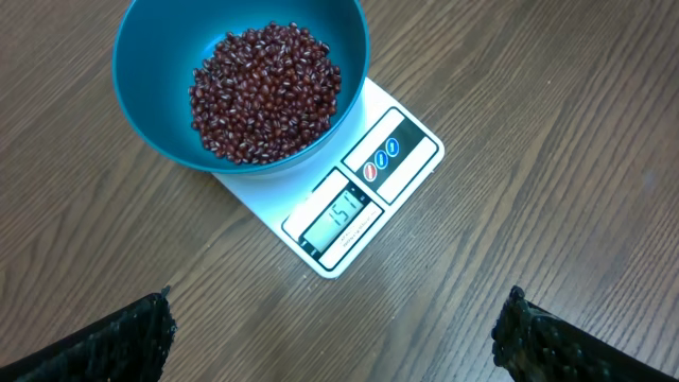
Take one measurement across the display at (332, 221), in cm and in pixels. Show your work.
Physical size ≈ 5.2 cm
Edges: (312, 244), (354, 196)
Size in the image = √((354 − 312)² + (244 − 196)²) = 64 px
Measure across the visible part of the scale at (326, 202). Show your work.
Physical size ≈ 15.1 cm
Edges: (272, 229), (395, 100)
Size in the image = √((395 − 272)² + (229 − 100)²) = 178 px
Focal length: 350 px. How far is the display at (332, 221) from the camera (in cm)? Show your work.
Distance from the camera = focal length × physical size ÷ size in the image = 350 × 5.2 ÷ 64 = 28.4 cm
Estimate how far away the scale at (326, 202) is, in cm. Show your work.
Distance from the camera = focal length × physical size ÷ size in the image = 350 × 15.1 ÷ 178 = 29.7 cm
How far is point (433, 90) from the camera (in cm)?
32.2
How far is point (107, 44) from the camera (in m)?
0.342
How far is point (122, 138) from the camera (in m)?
0.320
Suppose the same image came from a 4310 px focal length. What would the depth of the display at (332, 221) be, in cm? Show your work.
Distance from the camera = focal length × physical size ÷ size in the image = 4310 × 5.2 ÷ 64 = 350.2 cm
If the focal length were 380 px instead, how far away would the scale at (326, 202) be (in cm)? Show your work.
Distance from the camera = focal length × physical size ÷ size in the image = 380 × 15.1 ÷ 178 = 32.2 cm
